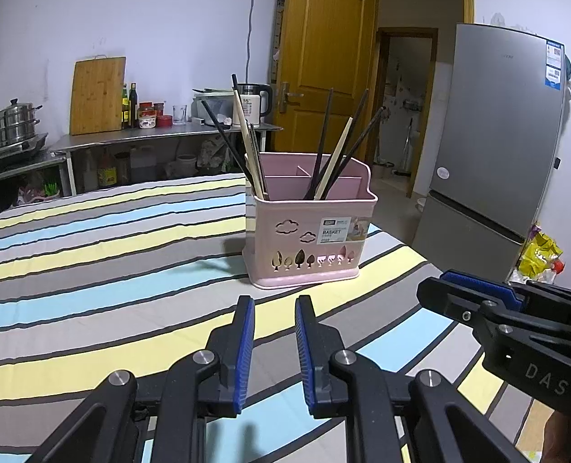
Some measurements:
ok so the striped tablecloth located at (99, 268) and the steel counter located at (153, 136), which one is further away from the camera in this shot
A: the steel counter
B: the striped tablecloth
A
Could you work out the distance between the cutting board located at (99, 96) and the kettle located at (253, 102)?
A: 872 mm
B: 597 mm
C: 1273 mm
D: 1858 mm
A
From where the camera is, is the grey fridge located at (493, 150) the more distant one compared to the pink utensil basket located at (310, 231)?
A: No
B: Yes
B
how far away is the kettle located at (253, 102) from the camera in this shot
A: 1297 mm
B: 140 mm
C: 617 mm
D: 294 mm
A
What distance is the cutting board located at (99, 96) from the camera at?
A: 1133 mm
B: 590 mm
A
